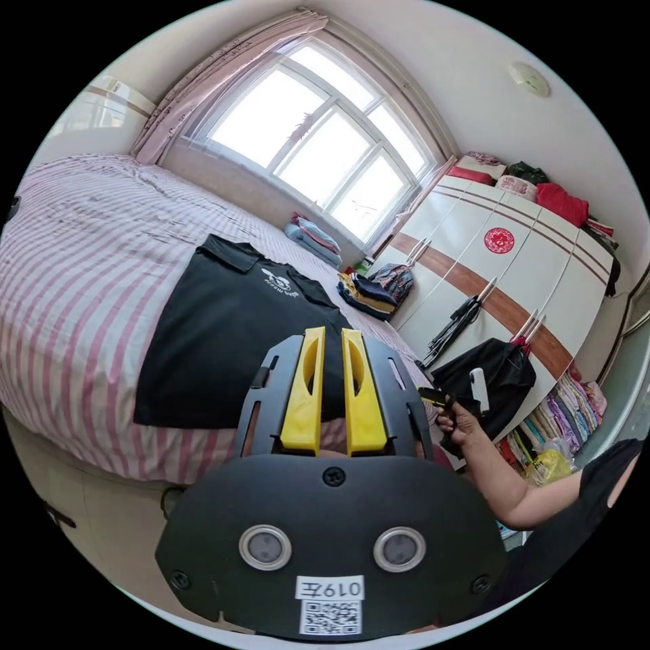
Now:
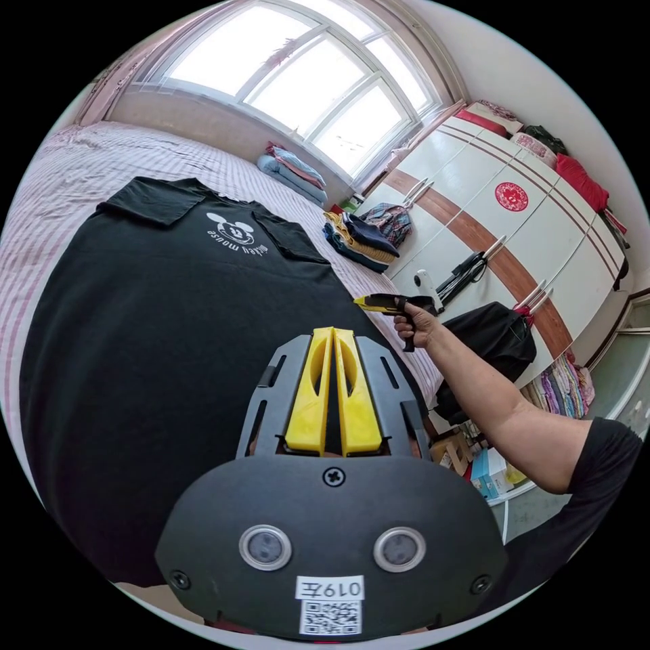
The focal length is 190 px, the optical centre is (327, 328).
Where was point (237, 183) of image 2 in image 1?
[274, 248]
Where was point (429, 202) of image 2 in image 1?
[428, 259]
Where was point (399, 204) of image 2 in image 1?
[403, 264]
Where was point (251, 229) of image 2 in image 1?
[288, 282]
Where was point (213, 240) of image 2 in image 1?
[268, 285]
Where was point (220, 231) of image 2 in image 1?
[271, 281]
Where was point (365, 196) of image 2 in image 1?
[375, 258]
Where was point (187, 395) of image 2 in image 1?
[263, 340]
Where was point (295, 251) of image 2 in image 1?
[315, 298]
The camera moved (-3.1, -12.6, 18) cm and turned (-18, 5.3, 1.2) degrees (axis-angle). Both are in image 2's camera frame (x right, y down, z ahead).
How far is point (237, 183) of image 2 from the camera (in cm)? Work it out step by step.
In image 1: (274, 248)
Lens distortion: too large to triangulate
Depth by eye ≈ 53.4 cm
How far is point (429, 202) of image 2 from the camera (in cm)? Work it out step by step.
In image 1: (428, 259)
Lens distortion: too large to triangulate
Depth by eye ≈ 127.0 cm
